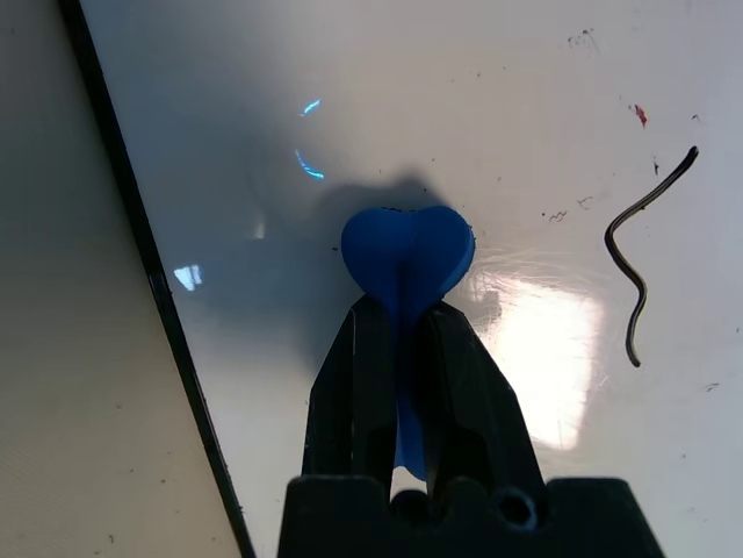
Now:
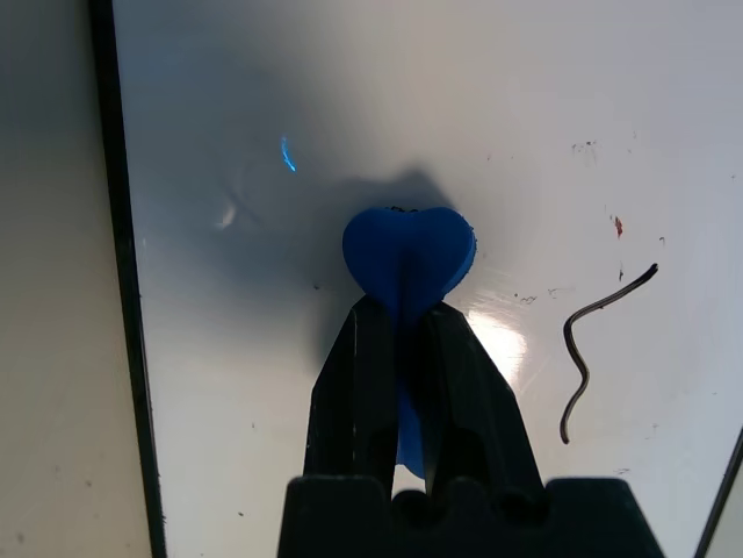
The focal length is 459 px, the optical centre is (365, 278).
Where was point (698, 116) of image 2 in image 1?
out of view
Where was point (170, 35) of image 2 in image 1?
[150, 37]
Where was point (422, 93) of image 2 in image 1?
[400, 32]
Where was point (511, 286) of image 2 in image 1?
[541, 213]
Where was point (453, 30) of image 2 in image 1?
out of view
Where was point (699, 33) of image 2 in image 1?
out of view
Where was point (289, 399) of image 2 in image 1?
hidden
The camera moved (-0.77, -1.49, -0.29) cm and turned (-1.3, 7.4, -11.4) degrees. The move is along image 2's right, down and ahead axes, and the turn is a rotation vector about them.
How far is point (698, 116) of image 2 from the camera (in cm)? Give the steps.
Same point in image 1: out of view, so can't triangulate
Depth ≈ 12.0 cm
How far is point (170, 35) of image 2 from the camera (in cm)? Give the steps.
Same point in image 1: (150, 37)
Lens distortion: small
Without the rotation = (150, 37) rotated by (1.3, -7.4, 11.4) degrees = (129, -40)
Parallax in y = -40 - 35 = -75 px
Pixels from centre = -40 - 278 = -318 px
Depth = (focal length * move down - pixels from centre * move ahead) / parallax = (459 * (-1.49) - (-318) * (-0.29)) / (-75) = (-683.91 - 92.22) / (-75) = -776.13 / (-75) = 10.3 cm
